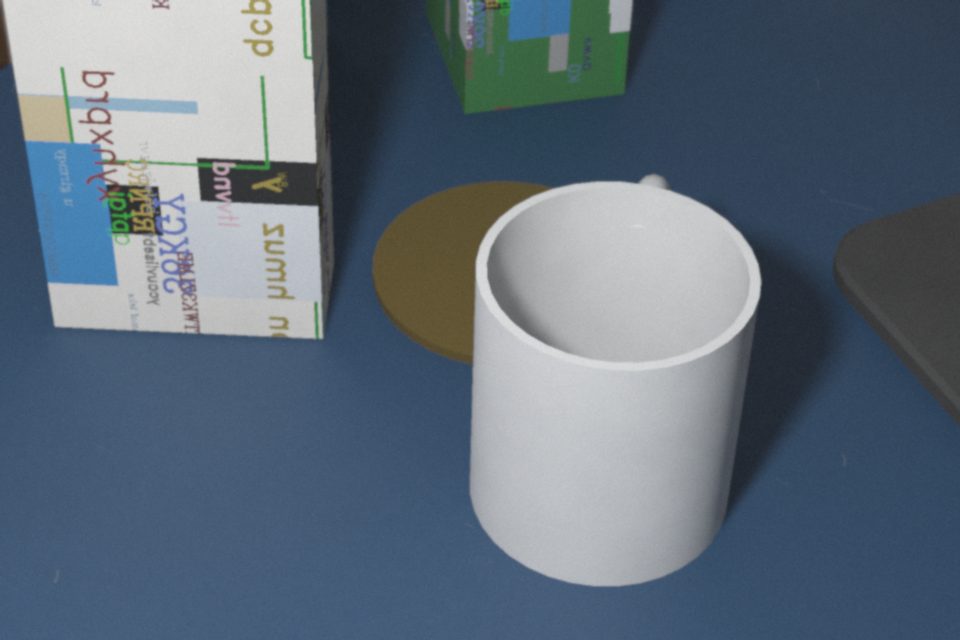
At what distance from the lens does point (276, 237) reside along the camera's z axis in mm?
675

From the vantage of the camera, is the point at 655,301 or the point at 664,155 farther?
the point at 664,155

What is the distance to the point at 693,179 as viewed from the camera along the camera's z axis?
775mm

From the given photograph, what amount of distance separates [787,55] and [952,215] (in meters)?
0.121

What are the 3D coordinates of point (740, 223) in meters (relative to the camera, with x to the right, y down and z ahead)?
(0.095, -0.035, 0.756)

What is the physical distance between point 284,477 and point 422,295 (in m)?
0.093

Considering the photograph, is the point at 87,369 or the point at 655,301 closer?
the point at 655,301

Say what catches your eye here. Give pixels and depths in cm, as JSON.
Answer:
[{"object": "mug", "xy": [603, 429], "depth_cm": 58.3}]

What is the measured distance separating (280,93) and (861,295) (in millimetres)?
218

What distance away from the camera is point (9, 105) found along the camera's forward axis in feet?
2.619

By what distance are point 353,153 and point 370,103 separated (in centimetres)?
3.2

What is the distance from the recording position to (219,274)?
68.7cm

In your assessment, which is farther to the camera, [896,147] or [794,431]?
[896,147]

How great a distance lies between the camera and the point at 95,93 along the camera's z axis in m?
0.638

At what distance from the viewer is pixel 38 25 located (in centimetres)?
62.2

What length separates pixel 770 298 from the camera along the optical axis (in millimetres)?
727

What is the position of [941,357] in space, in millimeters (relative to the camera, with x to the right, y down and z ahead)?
(154, 13, 692)

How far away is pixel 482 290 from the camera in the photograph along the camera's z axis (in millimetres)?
589
